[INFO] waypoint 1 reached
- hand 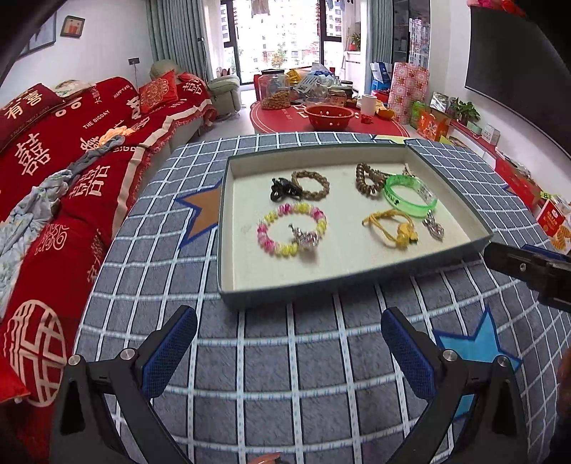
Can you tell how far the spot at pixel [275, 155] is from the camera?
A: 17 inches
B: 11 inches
B

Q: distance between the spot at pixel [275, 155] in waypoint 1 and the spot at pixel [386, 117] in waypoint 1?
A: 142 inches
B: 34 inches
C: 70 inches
B

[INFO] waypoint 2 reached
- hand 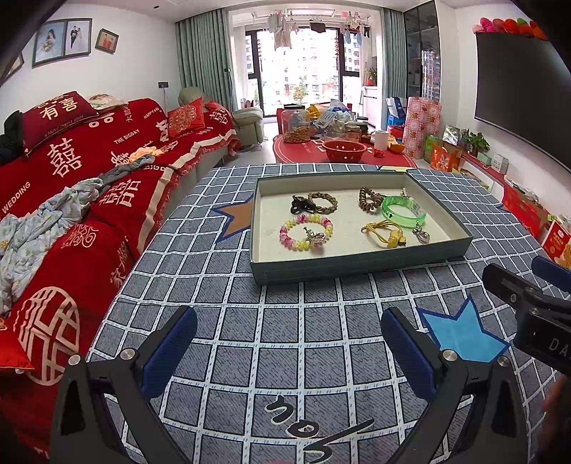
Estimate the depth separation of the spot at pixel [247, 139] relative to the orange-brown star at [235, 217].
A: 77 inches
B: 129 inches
A

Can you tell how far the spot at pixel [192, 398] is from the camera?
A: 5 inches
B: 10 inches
A

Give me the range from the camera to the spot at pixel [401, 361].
3 inches

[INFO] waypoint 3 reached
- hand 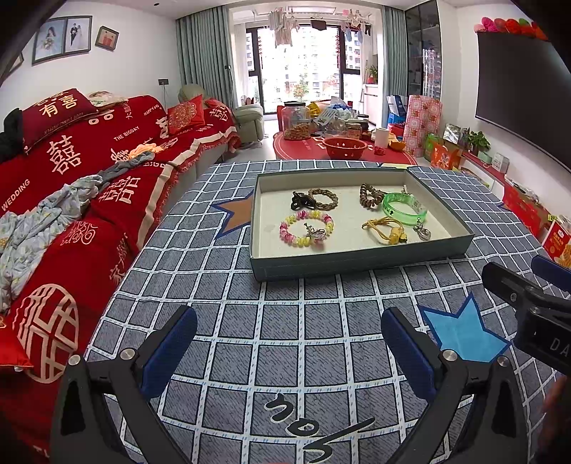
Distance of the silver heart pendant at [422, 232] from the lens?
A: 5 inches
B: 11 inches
B

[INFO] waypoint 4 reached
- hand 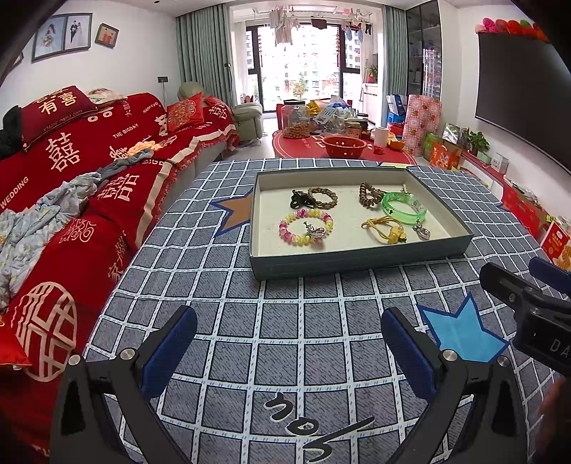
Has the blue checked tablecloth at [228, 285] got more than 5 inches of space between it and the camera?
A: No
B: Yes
B

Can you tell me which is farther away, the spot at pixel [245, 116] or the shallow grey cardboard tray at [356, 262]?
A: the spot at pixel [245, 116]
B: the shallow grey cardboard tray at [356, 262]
A

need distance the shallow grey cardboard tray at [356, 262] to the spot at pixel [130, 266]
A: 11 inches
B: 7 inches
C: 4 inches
A

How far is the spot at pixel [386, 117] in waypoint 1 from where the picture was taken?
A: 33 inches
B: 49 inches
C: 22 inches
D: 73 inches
A

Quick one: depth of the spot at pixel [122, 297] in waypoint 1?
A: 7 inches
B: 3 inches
A

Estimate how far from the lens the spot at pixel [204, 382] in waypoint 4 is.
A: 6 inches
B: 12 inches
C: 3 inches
A

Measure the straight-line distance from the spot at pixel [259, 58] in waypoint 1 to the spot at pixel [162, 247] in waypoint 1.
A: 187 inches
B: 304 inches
A

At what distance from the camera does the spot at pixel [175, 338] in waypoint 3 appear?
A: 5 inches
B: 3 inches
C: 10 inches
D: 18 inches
B

